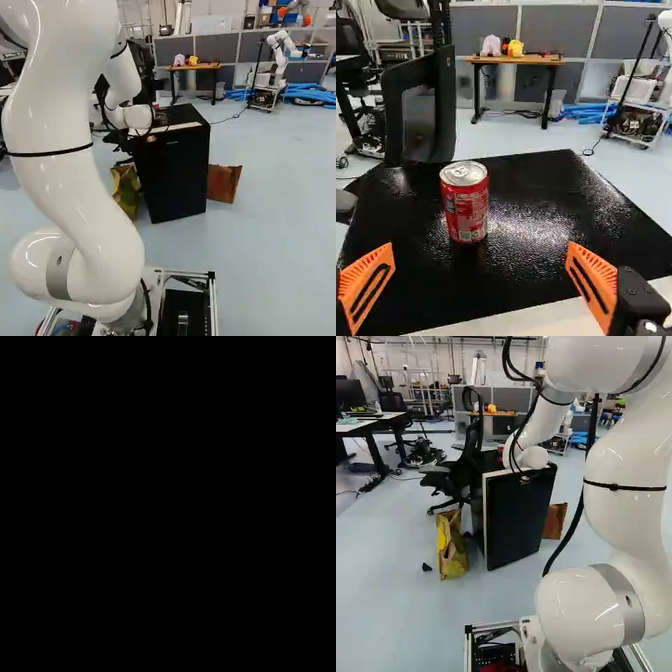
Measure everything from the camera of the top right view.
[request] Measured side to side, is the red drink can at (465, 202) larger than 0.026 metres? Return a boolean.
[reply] True
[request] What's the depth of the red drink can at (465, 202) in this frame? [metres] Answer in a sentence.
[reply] The red drink can at (465, 202) has a depth from the camera of 0.257 metres.
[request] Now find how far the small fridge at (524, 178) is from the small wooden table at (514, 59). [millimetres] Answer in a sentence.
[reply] distance from the small wooden table at (514, 59) to the small fridge at (524, 178) is roughly 2288 millimetres
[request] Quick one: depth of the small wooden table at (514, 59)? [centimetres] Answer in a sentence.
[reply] Measured from the camera, the small wooden table at (514, 59) is 224.1 centimetres away.
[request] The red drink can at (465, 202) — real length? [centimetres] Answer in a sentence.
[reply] Lengthwise, the red drink can at (465, 202) comes in at around 10.8 centimetres.
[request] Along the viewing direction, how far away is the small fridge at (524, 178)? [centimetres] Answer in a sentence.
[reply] The z-distance from the camera to the small fridge at (524, 178) is 44.2 centimetres.
